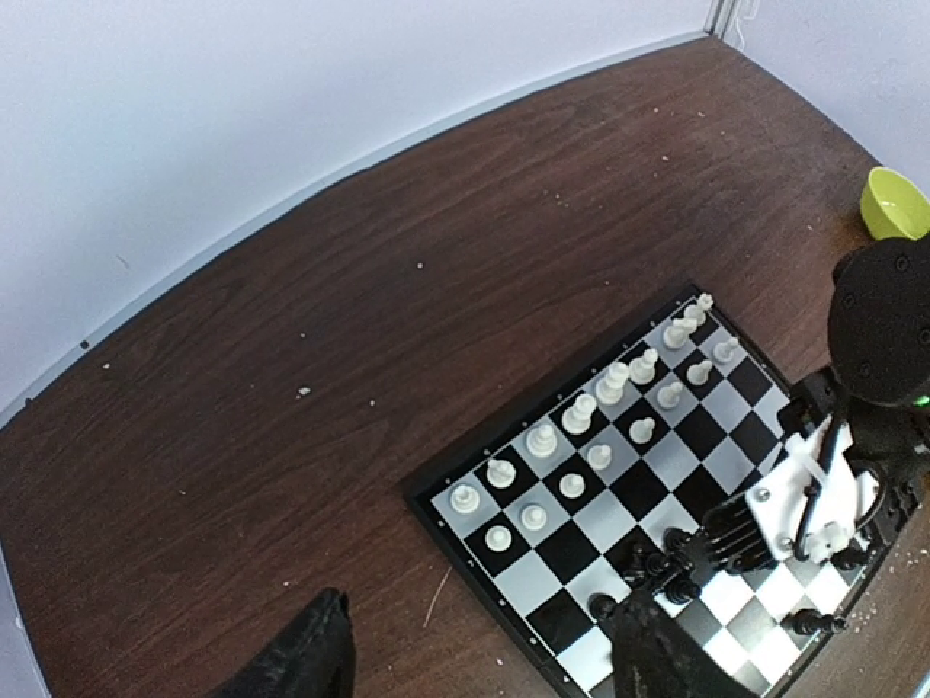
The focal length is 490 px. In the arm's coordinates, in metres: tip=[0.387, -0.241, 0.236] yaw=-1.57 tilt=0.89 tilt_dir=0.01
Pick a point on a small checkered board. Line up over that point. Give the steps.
Small checkered board: at (712, 444)
Spot straight below the gripper: (487, 598)
Error right in the image ≈ 0.159 m
Error up in the image ≈ 0.096 m
Image right, in the arm's axes = (cos(yaw), sin(yaw)) = (cos(-1.57), sin(-1.57)) = (0.001, -1.000)
Image up, in the arm's axes = (-sin(yaw), cos(yaw)) = (1.000, 0.001)
Move = error right × image right + error up × image up = 0.159 × (0.001, -1.000) + 0.096 × (1.000, 0.001) = (0.096, -0.159) m
New position = tip + move = (0.387, -0.241) + (0.096, -0.159) = (0.483, -0.400) m
Length of the move = √(0.096² + (-0.159)²) = 0.186 m
Lined up before moving (within 0.02 m)? 0.186 ≥ 0.02, so no
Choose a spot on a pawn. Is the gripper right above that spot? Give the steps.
Pawn: at (644, 367)
Spot straight below the gripper: (487, 598)
Error right in the image ≈ 0.111 m
Error up in the image ≈ 0.151 m
Image right, in the arm's axes = (cos(yaw), sin(yaw)) = (cos(-1.57), sin(-1.57)) = (0.001, -1.000)
Image up, in the arm's axes = (-sin(yaw), cos(yaw)) = (1.000, 0.001)
Move = error right × image right + error up × image up = 0.111 × (0.001, -1.000) + 0.151 × (1.000, 0.001) = (0.151, -0.111) m
New position = tip + move = (0.387, -0.241) + (0.151, -0.111) = (0.538, -0.352) m
Length of the move = √(0.151² + (-0.111)²) = 0.187 m
Lined up (within 0.02 m)? 0.187 ≥ 0.02, so no
